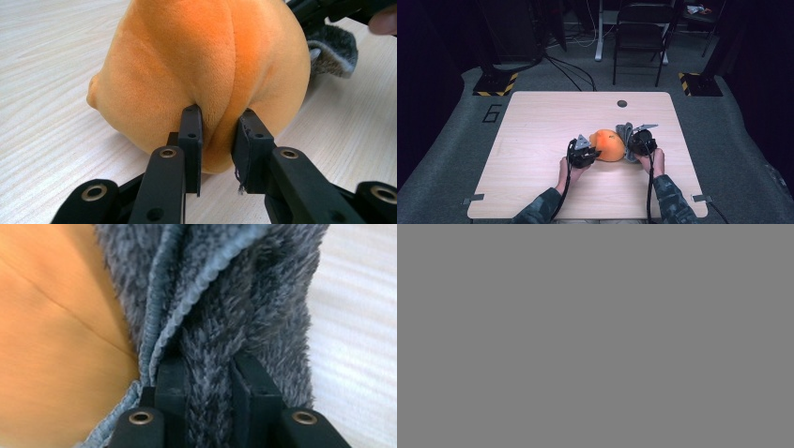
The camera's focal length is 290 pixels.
For this image, determine the depth of pixel column 296, row 375. (in inches)
~4.5 in.
Distance from camera to pixel column 216, row 290: does it exceed 2 in?
Yes.
From the camera's point of view, is pixel column 146, row 329 more than 2.6 in away?
Yes.
